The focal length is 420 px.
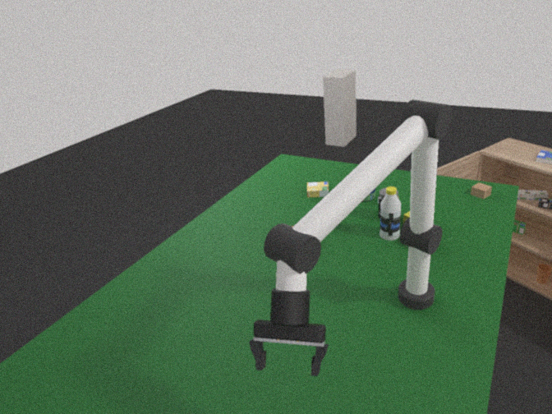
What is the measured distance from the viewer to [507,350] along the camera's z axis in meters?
1.989

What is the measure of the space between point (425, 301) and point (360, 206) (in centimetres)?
54.2

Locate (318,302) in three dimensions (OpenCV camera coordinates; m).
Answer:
(0.110, 0.245, 1.081)

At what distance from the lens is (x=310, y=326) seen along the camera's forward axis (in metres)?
0.699

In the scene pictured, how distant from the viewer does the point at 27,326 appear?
2543 mm

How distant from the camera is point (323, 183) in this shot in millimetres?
1615

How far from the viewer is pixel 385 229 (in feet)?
4.188

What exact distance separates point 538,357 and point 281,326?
181.6 centimetres

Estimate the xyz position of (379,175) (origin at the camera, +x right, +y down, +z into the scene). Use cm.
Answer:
(18.7, -5.7, 75.5)

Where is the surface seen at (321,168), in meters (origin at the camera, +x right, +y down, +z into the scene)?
(0.198, -0.163, 1.802)

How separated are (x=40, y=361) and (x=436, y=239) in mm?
949

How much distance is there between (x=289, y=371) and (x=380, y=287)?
34.8 cm

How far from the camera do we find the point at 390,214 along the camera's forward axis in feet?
4.083

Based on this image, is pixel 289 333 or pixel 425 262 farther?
pixel 425 262

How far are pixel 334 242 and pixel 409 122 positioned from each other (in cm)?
59.1

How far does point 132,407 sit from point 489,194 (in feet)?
4.222

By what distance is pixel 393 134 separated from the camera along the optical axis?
78.6 centimetres

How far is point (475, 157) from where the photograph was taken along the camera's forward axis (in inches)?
90.48

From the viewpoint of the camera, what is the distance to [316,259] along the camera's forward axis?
0.728m
